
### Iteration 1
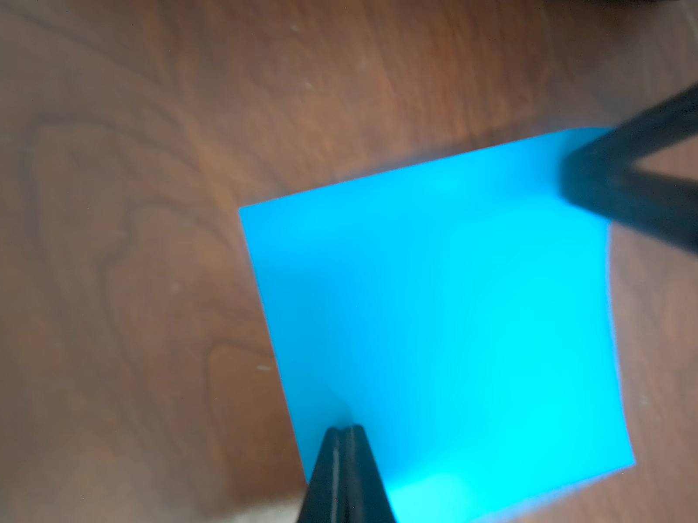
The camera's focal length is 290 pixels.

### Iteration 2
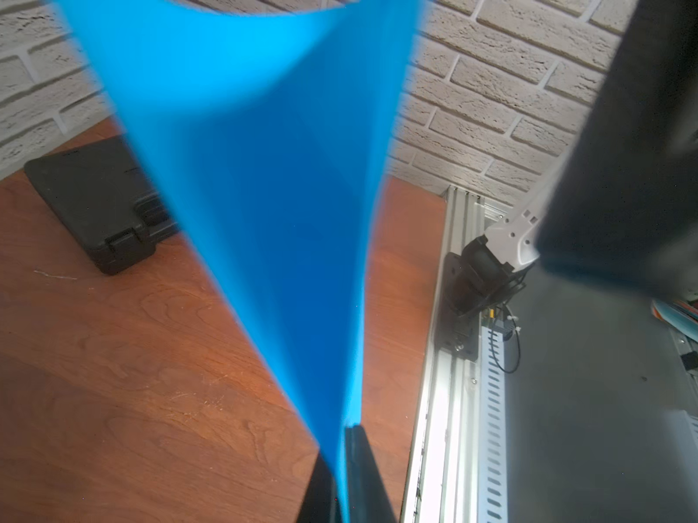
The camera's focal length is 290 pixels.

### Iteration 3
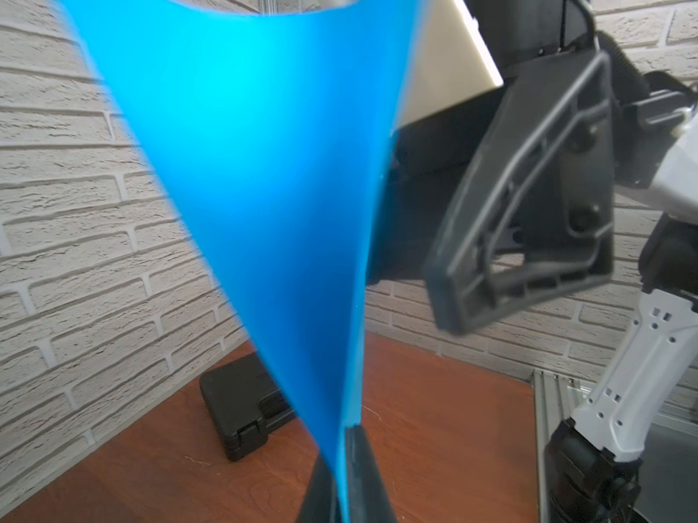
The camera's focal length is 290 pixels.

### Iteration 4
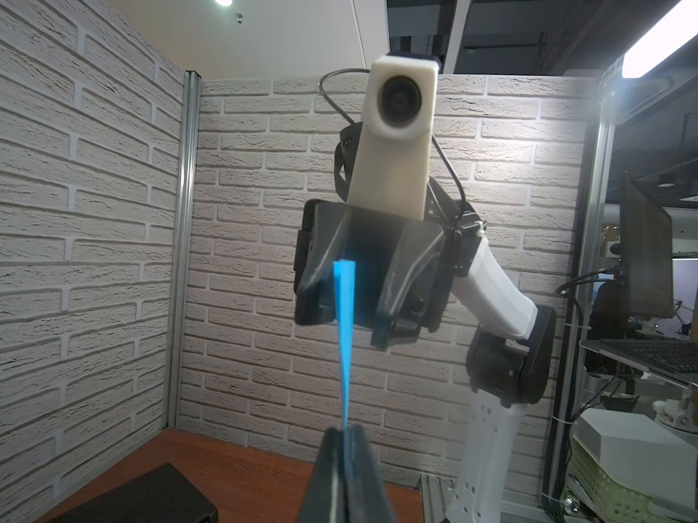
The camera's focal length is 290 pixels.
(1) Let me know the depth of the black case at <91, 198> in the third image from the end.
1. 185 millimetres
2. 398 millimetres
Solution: 2. 398 millimetres
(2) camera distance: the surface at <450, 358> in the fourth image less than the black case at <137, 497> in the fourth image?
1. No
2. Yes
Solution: 1. No
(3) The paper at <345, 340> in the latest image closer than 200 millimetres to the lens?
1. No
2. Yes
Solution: 2. Yes
